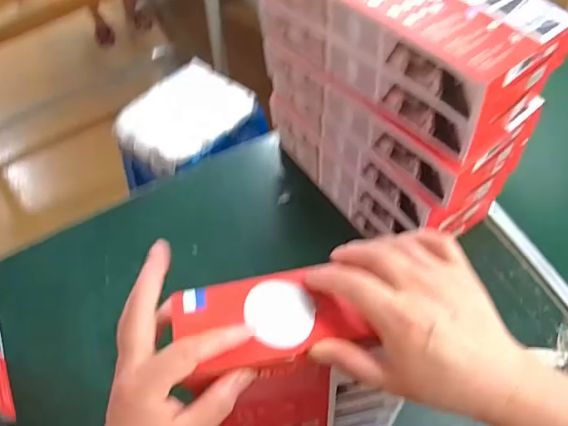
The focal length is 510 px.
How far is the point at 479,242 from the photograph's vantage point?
0.726 meters

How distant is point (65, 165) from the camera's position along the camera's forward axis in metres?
1.993

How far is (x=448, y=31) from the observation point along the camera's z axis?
436mm

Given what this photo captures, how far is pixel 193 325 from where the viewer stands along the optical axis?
1.094 feet

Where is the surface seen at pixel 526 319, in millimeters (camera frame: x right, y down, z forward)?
(337, 152, 646)

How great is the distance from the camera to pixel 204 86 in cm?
125.6

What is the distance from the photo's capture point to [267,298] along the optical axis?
1.120 feet

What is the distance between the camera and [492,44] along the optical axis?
1.382 feet

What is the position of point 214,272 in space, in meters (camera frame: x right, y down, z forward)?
(-0.101, 0.085, 0.730)

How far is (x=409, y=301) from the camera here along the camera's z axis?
29.4 cm

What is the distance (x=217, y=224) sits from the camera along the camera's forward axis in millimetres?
759

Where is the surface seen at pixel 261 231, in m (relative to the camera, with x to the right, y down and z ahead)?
(-0.033, 0.028, 0.755)
